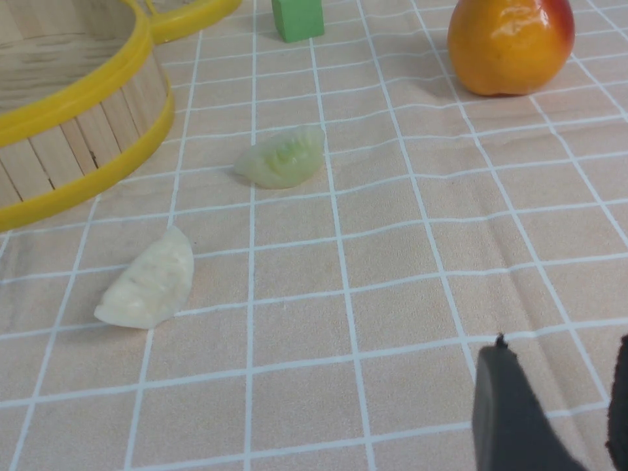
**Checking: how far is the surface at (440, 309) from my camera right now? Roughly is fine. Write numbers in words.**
eleven inches

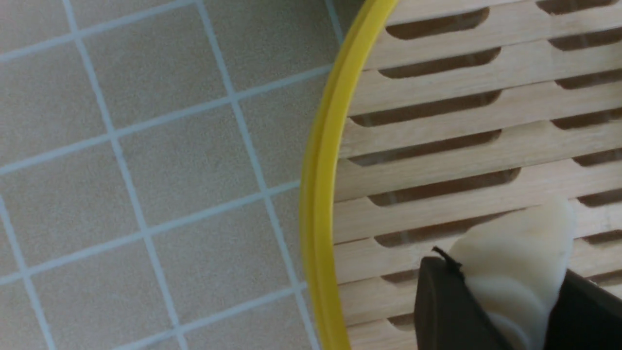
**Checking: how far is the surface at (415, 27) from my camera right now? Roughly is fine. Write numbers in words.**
six inches

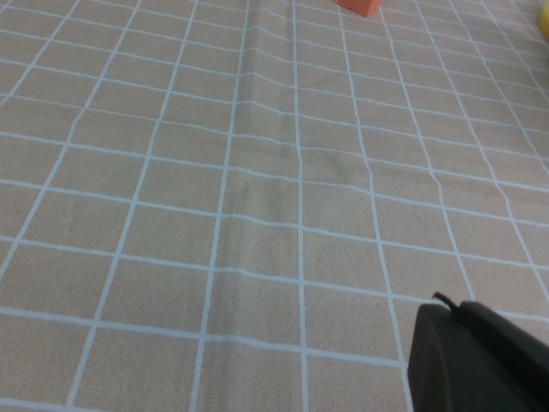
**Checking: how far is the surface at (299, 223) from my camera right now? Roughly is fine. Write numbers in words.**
twelve inches

